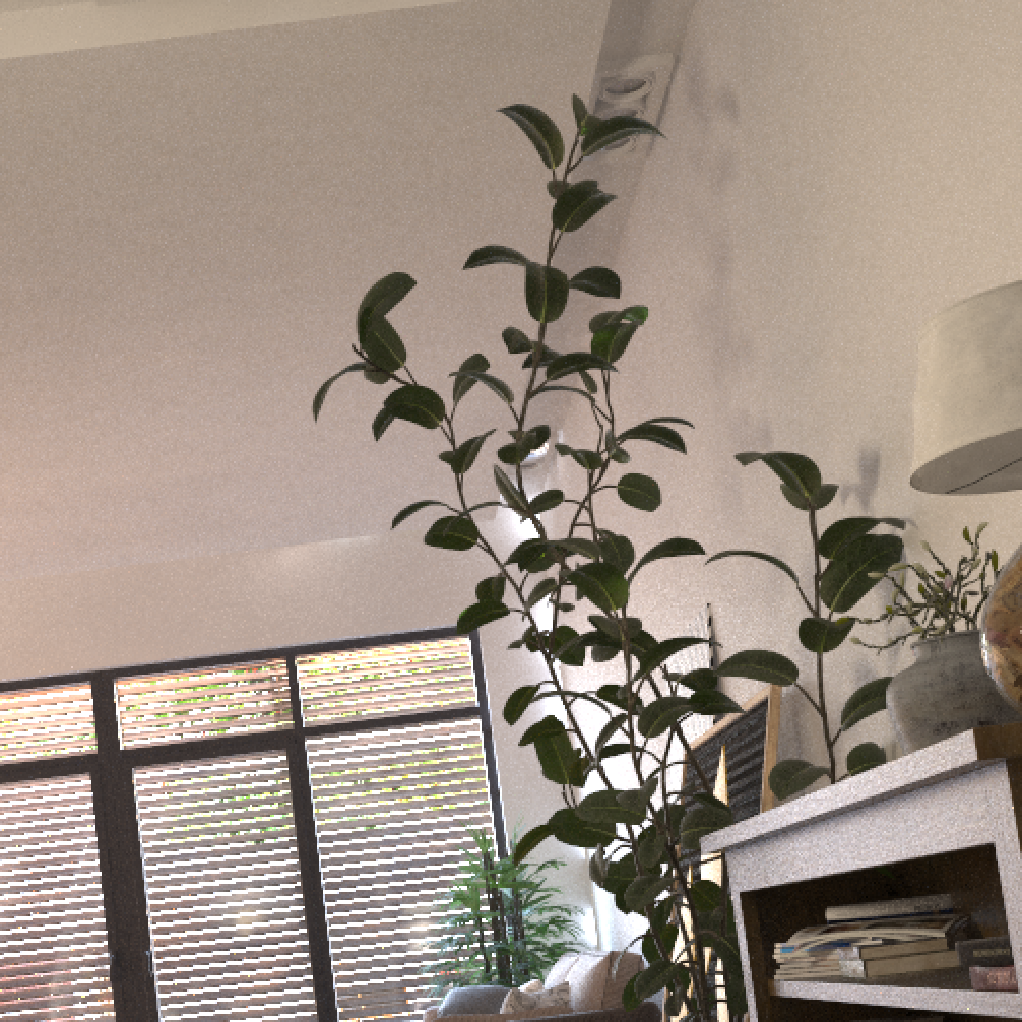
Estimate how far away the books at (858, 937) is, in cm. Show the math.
Opposite edges: (776, 944), (956, 933)
Actual span ≈ 37.1 cm
Span in the image = √((956 - 776)² + (944 - 933)²) = 180 px
Focal length ≈ 1800 px
Depth = focal length · actual span / span in the image = 1800 · 37.1 / 180 = 371.0 cm
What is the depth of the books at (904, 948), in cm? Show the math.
Opposite edges: (841, 955), (946, 943)
Actual span ≈ 20.3 cm
Span in the image = √((946 - 841)² + (955 - 943)²) = 106 px
Depth = focal length · actual span / span in the image = 1800 · 20.3 / 106 = 344.7 cm
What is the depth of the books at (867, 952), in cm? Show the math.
Opposite edges: (777, 960), (954, 952)
Actual span ≈ 35.8 cm
Span in the image = √((954 - 777)² + (960 - 952)²) = 177 px
Depth = focal length · actual span / span in the image = 1800 · 35.8 / 177 = 364.1 cm
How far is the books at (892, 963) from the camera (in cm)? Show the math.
Opposite edges: (841, 970), (958, 961)
Actual span ≈ 22.5 cm
Span in the image = √((958 - 841)² + (970 - 961)²) = 117 px
Depth = focal length · actual span / span in the image = 1800 · 22.5 / 117 = 346.2 cm
